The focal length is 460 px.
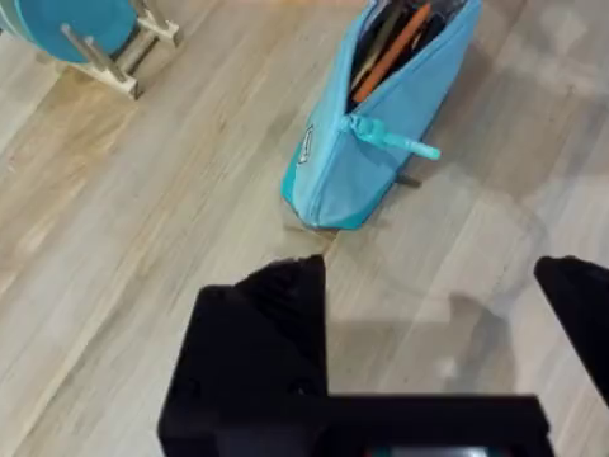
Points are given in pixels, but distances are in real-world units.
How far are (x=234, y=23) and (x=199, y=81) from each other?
7.1 centimetres

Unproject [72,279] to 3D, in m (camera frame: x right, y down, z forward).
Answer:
(-0.203, 0.045, 0.417)

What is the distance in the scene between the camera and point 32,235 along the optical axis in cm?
43.1

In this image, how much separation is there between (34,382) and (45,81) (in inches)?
11.22

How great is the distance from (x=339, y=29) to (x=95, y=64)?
0.754 ft

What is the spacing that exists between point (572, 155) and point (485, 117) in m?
0.083

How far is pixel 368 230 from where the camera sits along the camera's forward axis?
1.317 feet

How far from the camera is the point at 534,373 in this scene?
1.175 feet

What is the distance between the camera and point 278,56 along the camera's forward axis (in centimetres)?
45.4

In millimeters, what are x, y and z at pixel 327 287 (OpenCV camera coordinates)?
(20, 50, 392)

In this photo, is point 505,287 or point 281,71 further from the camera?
point 281,71

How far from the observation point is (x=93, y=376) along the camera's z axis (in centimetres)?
39.3

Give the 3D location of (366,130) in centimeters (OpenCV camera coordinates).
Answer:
(4.4, -6.9, 32.4)

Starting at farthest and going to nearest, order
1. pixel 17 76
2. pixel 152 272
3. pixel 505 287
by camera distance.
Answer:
pixel 17 76
pixel 152 272
pixel 505 287

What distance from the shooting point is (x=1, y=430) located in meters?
0.389

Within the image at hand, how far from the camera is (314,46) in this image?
0.453 m

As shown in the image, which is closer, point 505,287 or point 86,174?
point 505,287

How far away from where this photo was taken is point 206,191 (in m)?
0.425

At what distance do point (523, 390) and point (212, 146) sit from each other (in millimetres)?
339

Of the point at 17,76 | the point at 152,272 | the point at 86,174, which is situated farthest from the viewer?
the point at 17,76

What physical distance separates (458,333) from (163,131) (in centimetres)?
32.3

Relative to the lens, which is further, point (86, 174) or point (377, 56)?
point (86, 174)

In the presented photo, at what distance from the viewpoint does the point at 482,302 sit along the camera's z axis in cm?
37.6
